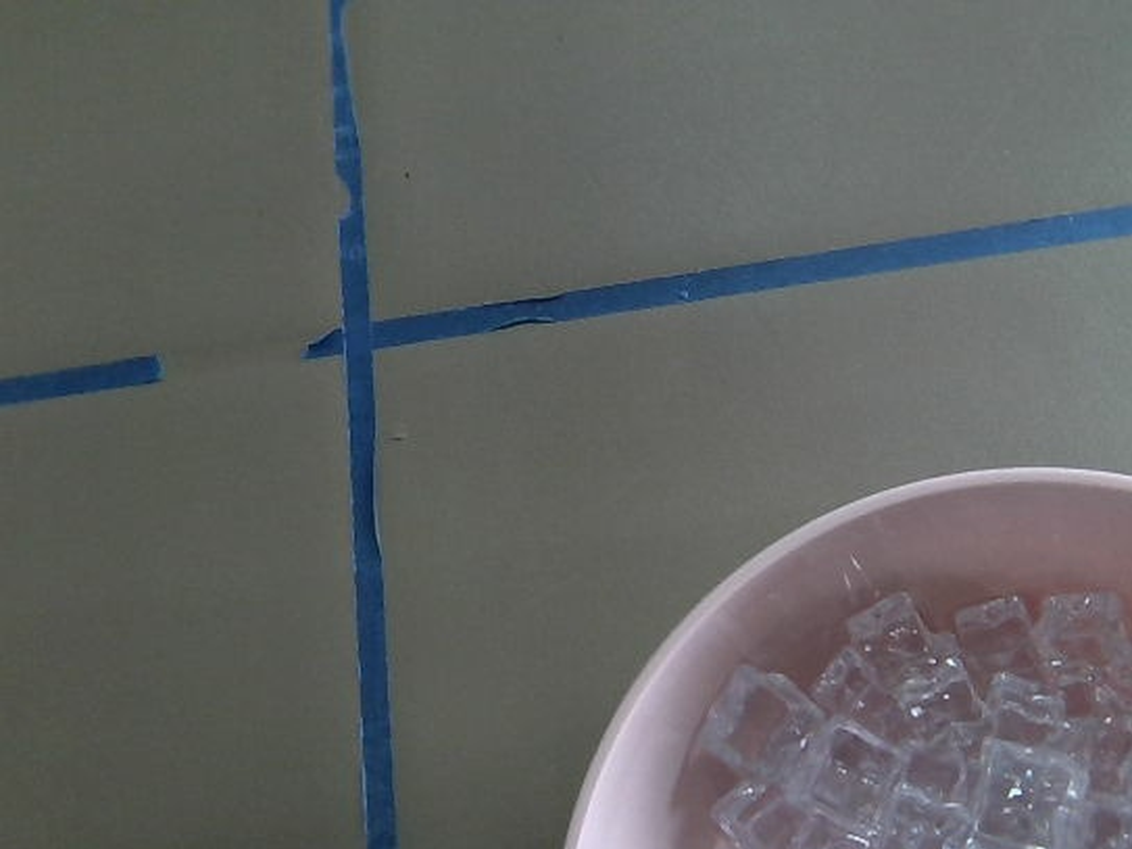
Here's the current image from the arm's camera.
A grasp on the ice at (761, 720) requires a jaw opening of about 2.6cm.
